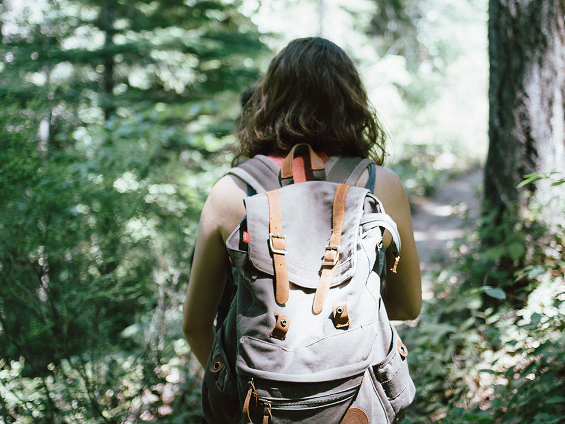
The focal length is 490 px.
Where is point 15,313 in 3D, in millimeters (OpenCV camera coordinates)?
(-1824, 698, 3399)

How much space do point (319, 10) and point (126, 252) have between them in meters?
10.6

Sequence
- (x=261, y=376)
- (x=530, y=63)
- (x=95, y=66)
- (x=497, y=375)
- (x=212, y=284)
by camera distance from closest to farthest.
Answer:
1. (x=261, y=376)
2. (x=212, y=284)
3. (x=497, y=375)
4. (x=530, y=63)
5. (x=95, y=66)

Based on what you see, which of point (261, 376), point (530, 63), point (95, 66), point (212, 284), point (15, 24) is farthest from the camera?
point (95, 66)

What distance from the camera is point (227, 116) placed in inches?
388

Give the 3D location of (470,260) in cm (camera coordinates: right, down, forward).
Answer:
(147, 38, 373)

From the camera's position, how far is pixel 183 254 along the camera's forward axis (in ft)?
14.9

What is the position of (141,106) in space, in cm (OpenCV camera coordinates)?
(-210, -159, 736)

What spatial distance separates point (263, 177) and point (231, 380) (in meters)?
0.62

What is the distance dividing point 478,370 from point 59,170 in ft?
9.80

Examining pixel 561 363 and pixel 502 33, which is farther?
pixel 502 33

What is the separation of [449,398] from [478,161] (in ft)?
33.8

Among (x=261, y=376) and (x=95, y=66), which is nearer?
(x=261, y=376)

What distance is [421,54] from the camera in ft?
63.5

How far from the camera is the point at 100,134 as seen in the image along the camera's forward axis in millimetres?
5078

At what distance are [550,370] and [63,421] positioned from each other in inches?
98.3

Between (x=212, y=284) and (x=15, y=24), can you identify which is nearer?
(x=212, y=284)

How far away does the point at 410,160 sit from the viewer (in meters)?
12.0

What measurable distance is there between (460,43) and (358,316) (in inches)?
781

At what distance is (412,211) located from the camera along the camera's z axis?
9184mm

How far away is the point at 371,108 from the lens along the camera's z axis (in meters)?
1.83

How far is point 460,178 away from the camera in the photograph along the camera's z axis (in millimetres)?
11410

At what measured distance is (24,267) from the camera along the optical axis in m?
3.15
